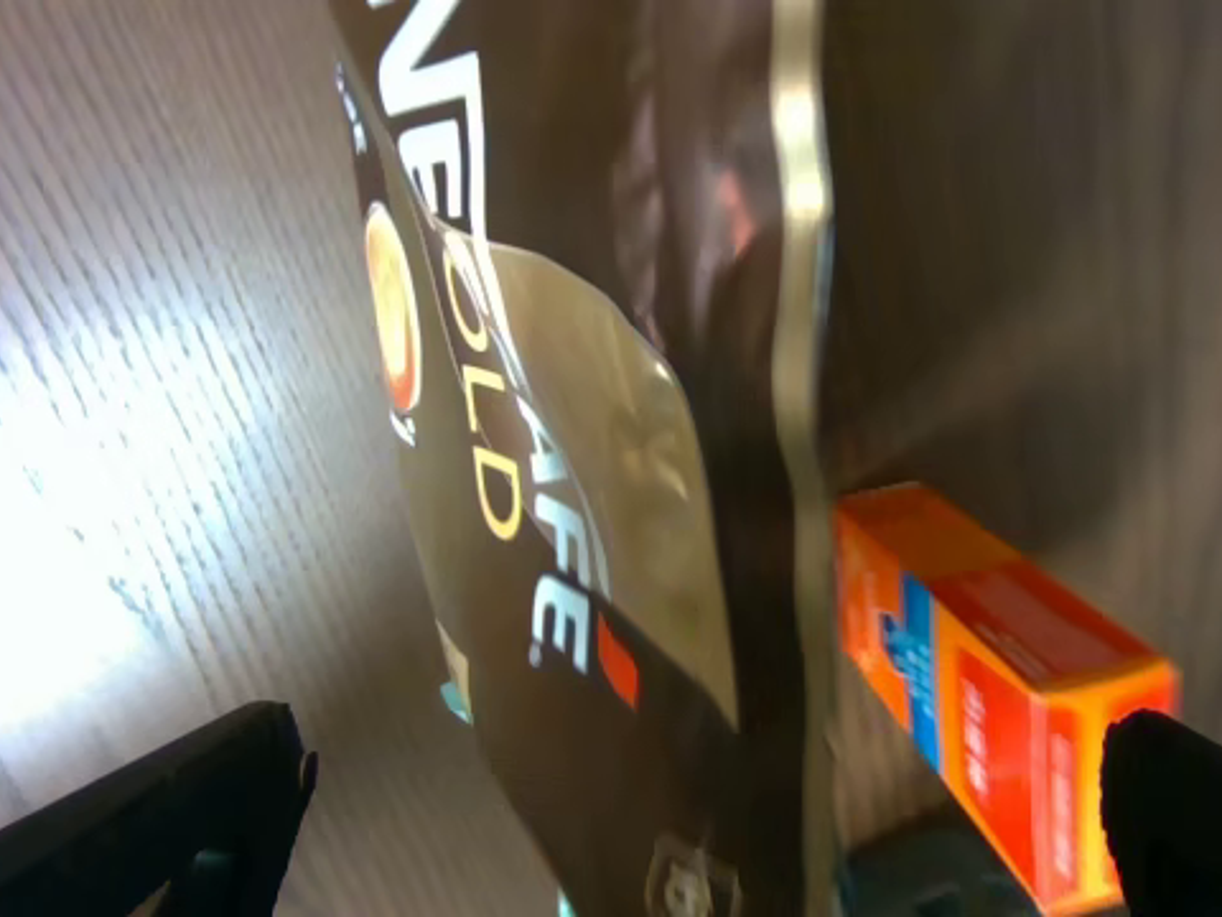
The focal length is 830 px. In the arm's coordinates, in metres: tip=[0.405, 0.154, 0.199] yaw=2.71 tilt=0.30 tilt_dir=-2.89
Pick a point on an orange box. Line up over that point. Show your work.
Orange box: pixel (1004, 671)
Spot straight below the gripper: (644, 625)
Offset right in the picture: about 0.102 m
Offset up in the picture: about -0.049 m
Picture right, in the arm's axes = (cos(yaw), sin(yaw)) = (cos(2.71), sin(2.71)) = (-0.908, 0.418)
Picture up, in the arm's axes = (-sin(yaw), cos(yaw)) = (-0.418, -0.908)
Move = offset right * picture right + offset up * picture up = 0.102 * (-0.908, 0.418) + (-0.049) * (-0.418, -0.908) = (-0.072, 0.087) m
Goal = tip + move = (0.405, 0.154) + (-0.072, 0.087) = (0.333, 0.241) m
Distance to move = sqrt((-0.072)^2 + 0.087^2) = 0.113 m
Lined up before the move (within 0.02 m)? 0.113 >= 0.02, so no
